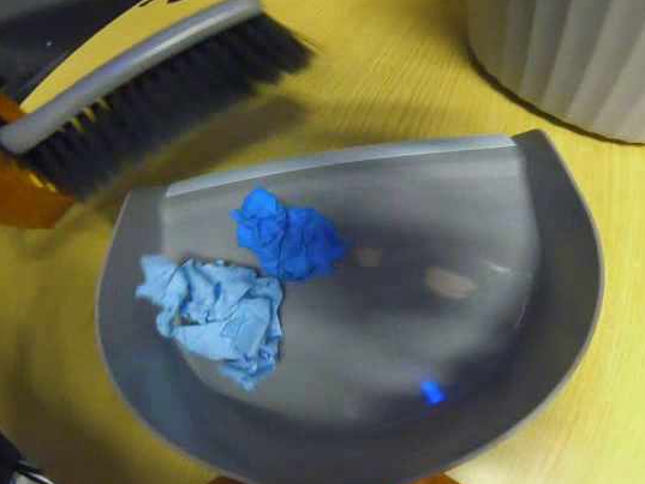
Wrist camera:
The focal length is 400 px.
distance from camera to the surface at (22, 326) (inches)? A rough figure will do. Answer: About 8 in from the camera.
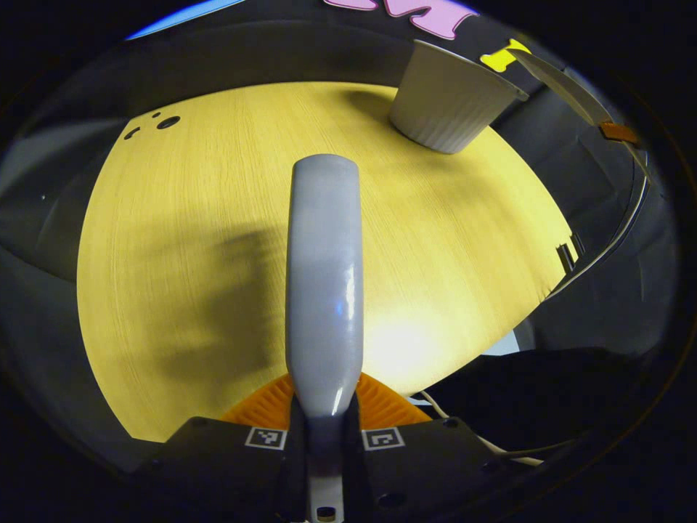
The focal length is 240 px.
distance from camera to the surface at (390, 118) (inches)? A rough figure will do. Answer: About 15 in from the camera.
